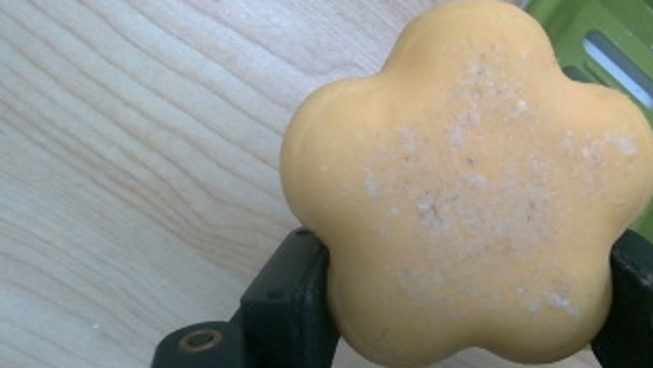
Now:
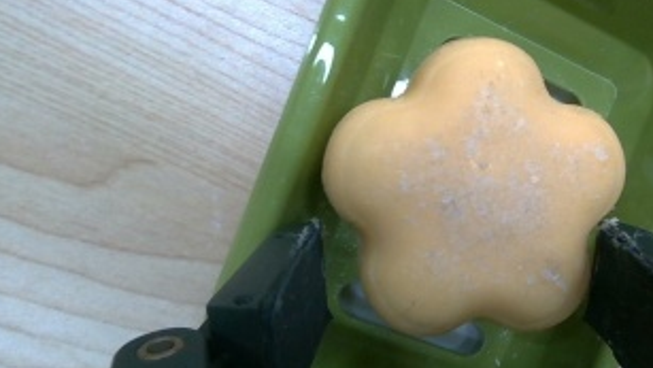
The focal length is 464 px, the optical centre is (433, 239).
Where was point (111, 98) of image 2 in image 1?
[345, 17]
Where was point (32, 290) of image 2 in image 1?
[250, 144]
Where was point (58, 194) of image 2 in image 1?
[288, 76]
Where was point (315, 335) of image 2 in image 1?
on the gripper
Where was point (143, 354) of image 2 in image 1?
on the gripper
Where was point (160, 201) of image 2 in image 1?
hidden
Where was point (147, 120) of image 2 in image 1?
[366, 38]
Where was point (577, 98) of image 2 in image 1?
out of view
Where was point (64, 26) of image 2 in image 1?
out of view
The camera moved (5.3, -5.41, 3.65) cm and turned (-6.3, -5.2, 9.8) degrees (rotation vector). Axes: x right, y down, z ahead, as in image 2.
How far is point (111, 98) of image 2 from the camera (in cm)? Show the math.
Same point in image 1: (345, 17)
Lens distortion: small
With the camera's turn undone = (345, 17) rotated by (6.3, 5.2, -9.8) degrees = (342, -29)
Shift in x = 342 - 111 = 231 px
Pixels from centre = 342 - 433 = -91 px
Depth = (focal length * move right - pixels from centre * move ahead) / shift = (464 * 5.3 - (-91) * 3.65) / 231 = (2459.2 - (-332.15)) / 231 = 2791.35 / 231 = 12.1 cm
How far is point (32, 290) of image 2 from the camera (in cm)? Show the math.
Same point in image 1: (250, 144)
Lens distortion: small
With the camera's turn undone = (250, 144) rotated by (6.3, 5.2, -9.8) degrees = (276, 123)
Shift in x = 276 - 32 = 244 px
Pixels from centre = 276 - 433 = -157 px
Depth = (focal length * move right - pixels from centre * move ahead) / shift = (464 * 5.3 - (-157) * 3.65) / 244 = (2459.2 - (-573.05)) / 244 = 3032.25 / 244 = 12.4 cm
